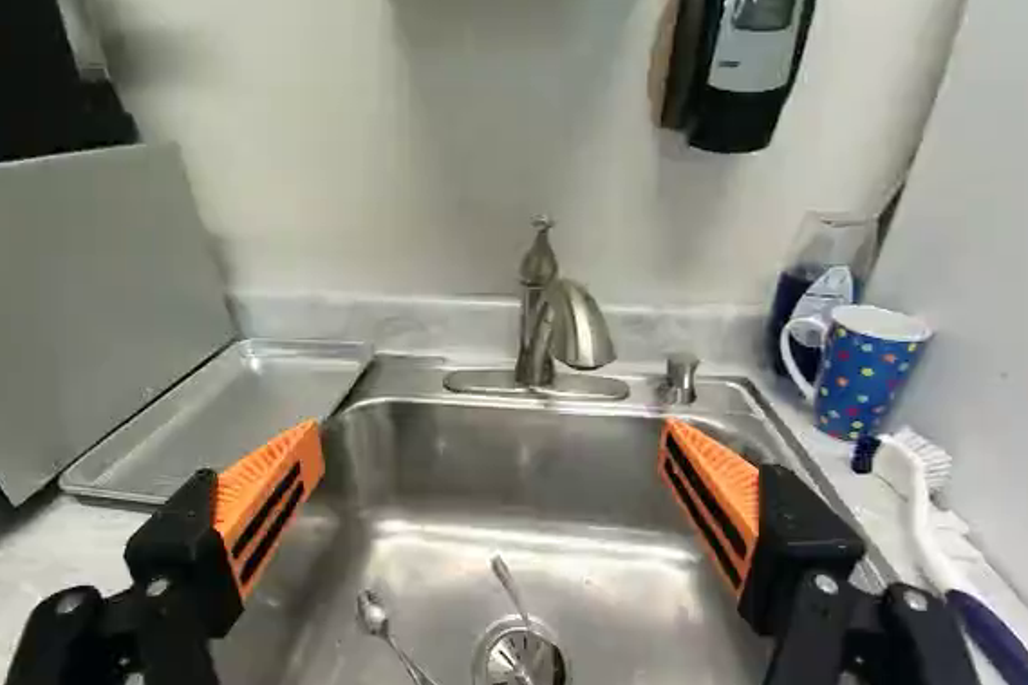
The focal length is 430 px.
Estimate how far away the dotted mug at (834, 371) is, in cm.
48.4
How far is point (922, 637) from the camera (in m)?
0.089
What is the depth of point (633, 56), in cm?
51.5
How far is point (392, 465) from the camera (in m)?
0.605
